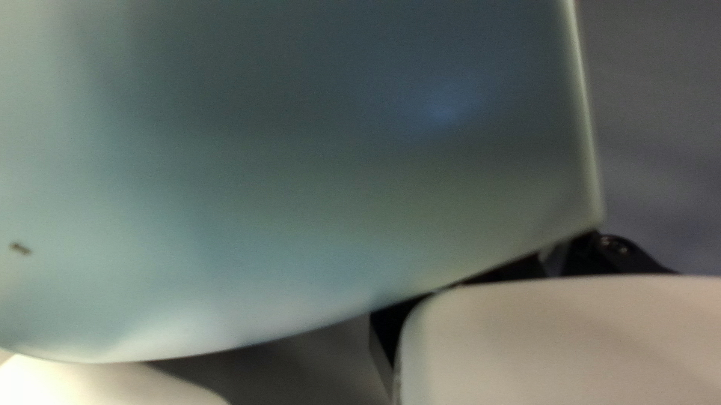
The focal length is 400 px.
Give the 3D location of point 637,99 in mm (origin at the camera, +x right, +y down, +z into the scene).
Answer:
(302, -110, 424)

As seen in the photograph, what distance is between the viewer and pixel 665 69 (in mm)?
398

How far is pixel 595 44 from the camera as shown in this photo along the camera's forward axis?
0.414m

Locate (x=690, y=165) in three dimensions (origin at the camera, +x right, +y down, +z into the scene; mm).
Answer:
(369, -41, 437)

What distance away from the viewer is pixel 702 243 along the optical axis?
48.1 centimetres

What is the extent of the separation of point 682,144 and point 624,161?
5.5 centimetres

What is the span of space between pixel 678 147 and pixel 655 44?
0.389ft

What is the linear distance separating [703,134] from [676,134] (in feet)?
0.072

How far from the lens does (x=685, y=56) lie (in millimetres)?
384

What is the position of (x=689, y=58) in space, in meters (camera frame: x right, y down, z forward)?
(0.323, -0.139, 0.384)

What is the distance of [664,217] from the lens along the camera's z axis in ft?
1.591

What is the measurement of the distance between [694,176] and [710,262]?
0.428 feet

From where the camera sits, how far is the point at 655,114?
42.5 cm

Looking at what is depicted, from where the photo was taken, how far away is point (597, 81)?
432 mm

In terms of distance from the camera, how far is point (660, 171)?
0.456 metres

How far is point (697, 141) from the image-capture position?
0.422m
